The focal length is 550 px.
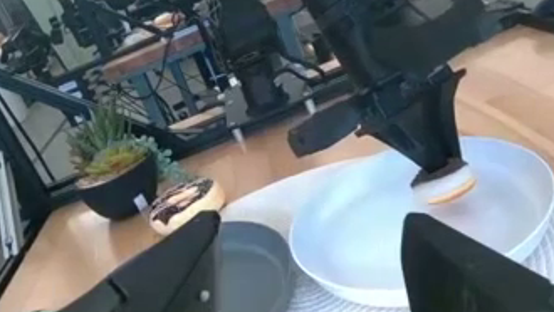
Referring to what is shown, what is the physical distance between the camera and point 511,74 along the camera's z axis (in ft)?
2.021

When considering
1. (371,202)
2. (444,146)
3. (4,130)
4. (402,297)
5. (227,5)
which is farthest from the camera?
(4,130)

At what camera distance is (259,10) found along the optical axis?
0.686 meters

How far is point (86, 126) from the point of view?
0.699m

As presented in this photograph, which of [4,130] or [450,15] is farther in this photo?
[4,130]

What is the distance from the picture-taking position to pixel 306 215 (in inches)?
17.89

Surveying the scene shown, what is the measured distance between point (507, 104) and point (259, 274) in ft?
1.012

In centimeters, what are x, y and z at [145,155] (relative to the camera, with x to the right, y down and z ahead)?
(-16.0, -0.1, 65.6)

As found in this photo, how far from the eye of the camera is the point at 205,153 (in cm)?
75.8

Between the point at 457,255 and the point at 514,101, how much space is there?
0.517m

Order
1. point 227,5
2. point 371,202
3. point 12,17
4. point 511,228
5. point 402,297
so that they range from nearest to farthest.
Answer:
point 402,297 → point 511,228 → point 371,202 → point 227,5 → point 12,17

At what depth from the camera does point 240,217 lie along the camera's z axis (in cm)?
53.6

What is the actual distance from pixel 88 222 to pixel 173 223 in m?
0.187

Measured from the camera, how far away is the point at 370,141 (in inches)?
23.43

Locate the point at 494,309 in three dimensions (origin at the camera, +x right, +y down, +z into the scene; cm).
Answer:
(3.0, 2.1, 7.4)

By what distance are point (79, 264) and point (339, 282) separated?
0.332 metres

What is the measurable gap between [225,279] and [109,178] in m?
0.243

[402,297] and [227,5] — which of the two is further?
[227,5]

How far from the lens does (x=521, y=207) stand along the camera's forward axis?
0.383 metres

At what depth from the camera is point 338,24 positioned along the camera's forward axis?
37.9 centimetres

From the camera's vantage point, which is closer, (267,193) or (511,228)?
(511,228)

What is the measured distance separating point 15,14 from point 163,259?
147.15 inches

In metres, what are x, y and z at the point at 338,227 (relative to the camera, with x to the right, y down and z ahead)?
(0.050, 0.059, 0.450)
